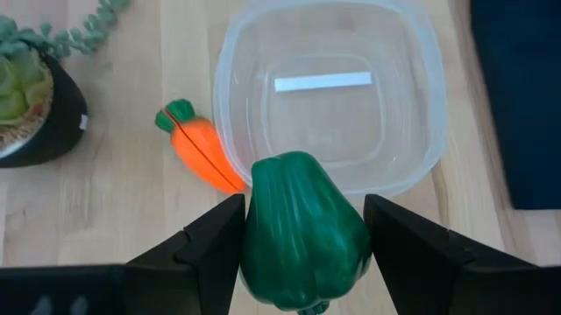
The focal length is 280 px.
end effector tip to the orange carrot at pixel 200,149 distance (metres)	0.13
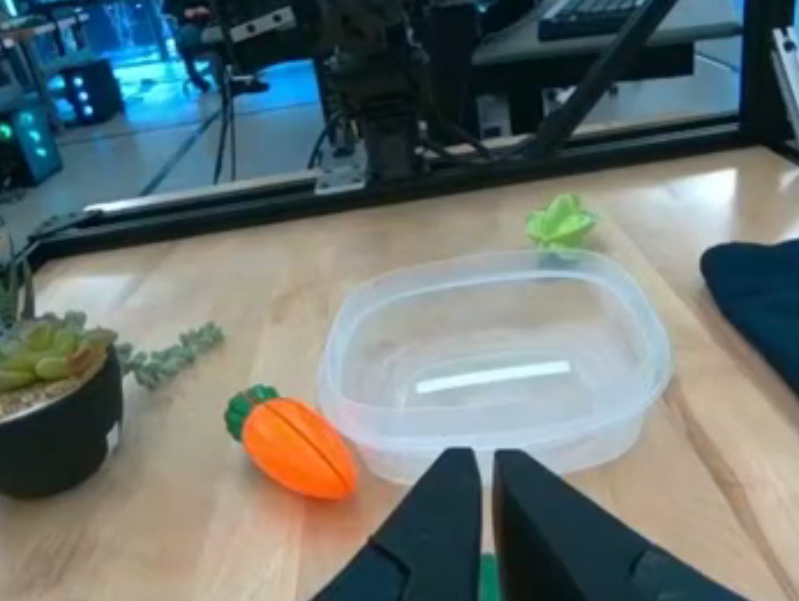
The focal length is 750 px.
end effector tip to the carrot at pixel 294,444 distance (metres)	0.25
